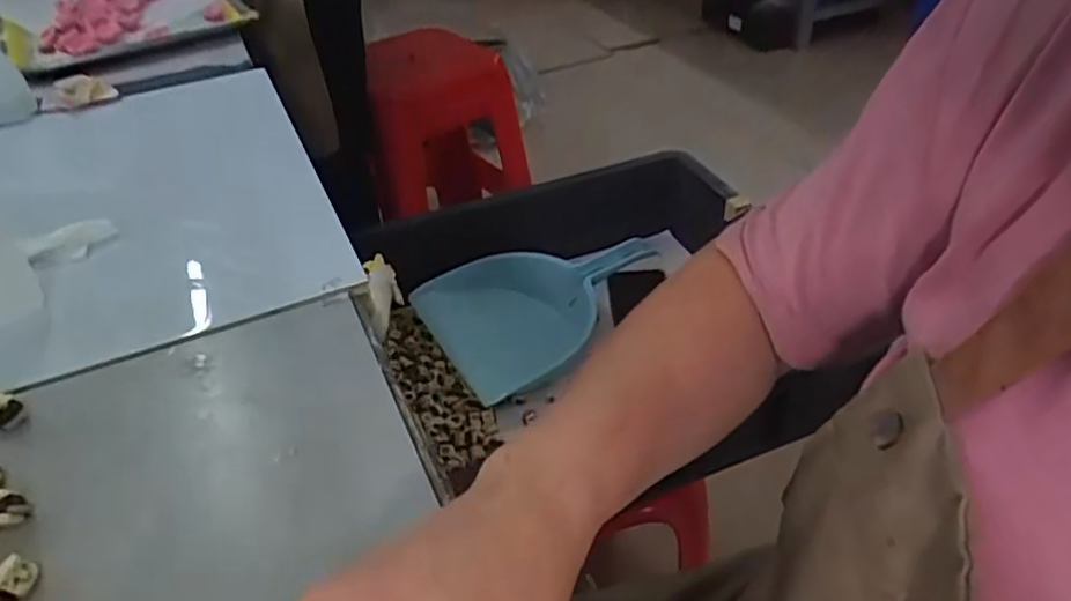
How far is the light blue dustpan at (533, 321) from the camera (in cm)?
91.3
